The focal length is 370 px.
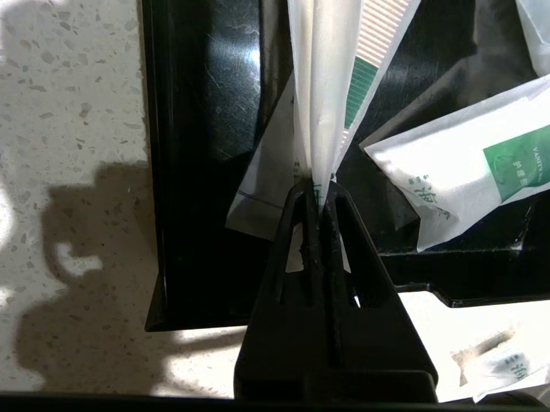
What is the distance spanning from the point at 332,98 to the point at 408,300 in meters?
0.143

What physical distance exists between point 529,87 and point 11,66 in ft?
0.669

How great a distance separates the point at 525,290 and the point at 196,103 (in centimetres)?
17.6

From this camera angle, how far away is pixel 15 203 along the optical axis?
165 millimetres

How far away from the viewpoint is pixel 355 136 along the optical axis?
17.2 centimetres

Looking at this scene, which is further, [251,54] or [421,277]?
[421,277]

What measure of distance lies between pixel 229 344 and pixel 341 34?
0.163 metres

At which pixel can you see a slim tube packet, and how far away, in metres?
(323, 86), 0.125 metres

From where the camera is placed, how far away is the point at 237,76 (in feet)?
0.515

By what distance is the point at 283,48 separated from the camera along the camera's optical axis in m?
0.156

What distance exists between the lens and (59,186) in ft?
0.543

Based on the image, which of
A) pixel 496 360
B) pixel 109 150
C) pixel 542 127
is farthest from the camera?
pixel 496 360

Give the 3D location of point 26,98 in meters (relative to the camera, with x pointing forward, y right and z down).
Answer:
(0.153, -0.100, -0.044)

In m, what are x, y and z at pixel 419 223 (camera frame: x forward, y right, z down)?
(0.196, 0.077, 0.009)

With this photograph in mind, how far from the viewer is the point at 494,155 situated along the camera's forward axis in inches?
5.87

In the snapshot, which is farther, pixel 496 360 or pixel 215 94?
pixel 496 360

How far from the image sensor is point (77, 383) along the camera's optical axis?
0.645 ft

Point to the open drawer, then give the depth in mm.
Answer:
(205,143), 164 mm

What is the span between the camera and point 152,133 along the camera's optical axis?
0.154 m
